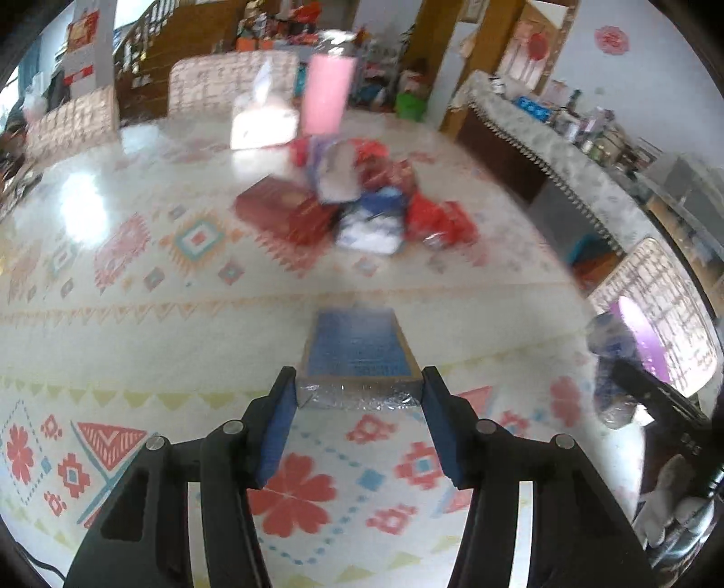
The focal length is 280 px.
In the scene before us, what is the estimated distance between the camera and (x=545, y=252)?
35.1cm

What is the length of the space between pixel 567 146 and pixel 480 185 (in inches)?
33.89

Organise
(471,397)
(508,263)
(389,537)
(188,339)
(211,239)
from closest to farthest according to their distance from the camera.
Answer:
1. (389,537)
2. (188,339)
3. (471,397)
4. (211,239)
5. (508,263)

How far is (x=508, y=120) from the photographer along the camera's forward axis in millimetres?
1043

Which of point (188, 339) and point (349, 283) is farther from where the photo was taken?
point (349, 283)

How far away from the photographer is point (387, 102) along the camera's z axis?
297.0 cm

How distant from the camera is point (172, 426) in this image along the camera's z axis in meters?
0.133

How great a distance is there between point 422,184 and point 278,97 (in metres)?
0.274

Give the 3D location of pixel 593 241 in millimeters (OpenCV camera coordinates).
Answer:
(1175, -298, 1006)

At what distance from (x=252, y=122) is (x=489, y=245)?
0.363 m

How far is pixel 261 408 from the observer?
84mm

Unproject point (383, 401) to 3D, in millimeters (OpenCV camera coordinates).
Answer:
(10, 43, 111)

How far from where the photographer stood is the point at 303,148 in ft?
1.051

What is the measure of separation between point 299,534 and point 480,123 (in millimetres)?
1748

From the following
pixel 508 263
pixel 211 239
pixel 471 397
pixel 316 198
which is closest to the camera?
pixel 471 397

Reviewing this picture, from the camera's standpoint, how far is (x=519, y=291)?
27.8 cm

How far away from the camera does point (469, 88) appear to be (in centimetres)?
121.4

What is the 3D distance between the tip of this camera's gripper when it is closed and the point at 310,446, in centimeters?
6.5

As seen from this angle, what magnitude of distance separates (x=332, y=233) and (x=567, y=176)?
1.140 m

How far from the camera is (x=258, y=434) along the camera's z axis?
0.236 feet

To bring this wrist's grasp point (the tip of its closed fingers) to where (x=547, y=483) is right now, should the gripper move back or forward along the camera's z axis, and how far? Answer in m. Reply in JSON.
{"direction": "back", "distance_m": 0.080}

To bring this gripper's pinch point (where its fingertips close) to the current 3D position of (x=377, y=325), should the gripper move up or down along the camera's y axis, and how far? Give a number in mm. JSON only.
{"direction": "up", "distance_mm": 21}

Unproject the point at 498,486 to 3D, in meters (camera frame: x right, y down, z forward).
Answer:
(0.034, 0.045, 0.050)

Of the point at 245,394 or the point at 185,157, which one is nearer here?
the point at 245,394

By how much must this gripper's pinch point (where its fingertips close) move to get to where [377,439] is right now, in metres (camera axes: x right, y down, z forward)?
(0.011, 0.054, 0.030)

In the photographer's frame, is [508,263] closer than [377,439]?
No

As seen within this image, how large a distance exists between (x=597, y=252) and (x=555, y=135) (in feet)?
1.964
